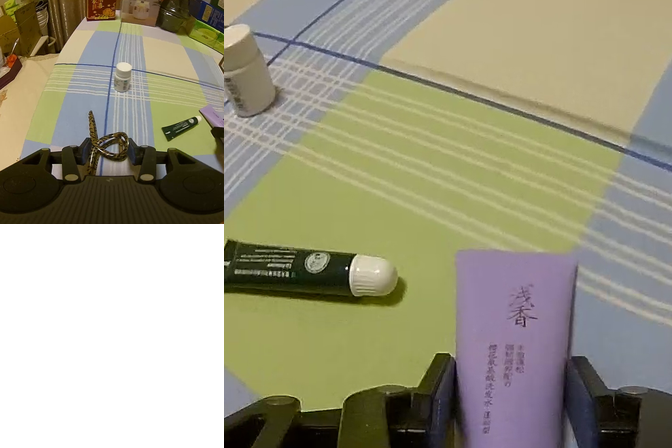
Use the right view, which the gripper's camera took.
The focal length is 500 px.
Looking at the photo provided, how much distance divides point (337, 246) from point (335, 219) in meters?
0.014

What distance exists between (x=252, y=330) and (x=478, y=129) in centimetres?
13.4

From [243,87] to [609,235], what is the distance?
199 mm

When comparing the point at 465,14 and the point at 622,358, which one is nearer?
the point at 622,358

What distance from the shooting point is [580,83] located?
0.246 m

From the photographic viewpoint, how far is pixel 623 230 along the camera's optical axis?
0.194 meters

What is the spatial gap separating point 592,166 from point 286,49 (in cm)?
20.5

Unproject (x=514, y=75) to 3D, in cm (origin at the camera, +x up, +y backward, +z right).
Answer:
(7.8, -25.5, 3.3)

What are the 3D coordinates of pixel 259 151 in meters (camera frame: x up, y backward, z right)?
(0.037, -0.247, -0.097)

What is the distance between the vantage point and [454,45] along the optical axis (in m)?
0.276

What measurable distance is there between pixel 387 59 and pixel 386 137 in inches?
2.49

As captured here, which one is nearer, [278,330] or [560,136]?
[278,330]

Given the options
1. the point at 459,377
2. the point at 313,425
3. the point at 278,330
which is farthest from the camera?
the point at 278,330

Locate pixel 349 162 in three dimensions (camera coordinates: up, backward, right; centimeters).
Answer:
(2.8, -23.3, -4.6)

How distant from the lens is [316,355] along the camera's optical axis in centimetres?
17.7

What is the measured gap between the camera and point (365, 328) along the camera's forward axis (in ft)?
0.597

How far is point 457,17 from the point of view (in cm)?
29.3

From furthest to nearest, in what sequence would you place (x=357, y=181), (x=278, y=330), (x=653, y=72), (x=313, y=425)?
(x=653, y=72) > (x=357, y=181) > (x=278, y=330) > (x=313, y=425)

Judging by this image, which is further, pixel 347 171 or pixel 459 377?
pixel 347 171

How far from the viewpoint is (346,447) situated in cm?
7.5

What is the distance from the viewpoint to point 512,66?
0.260 m

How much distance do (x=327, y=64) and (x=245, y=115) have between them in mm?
56

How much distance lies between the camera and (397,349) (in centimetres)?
17.5
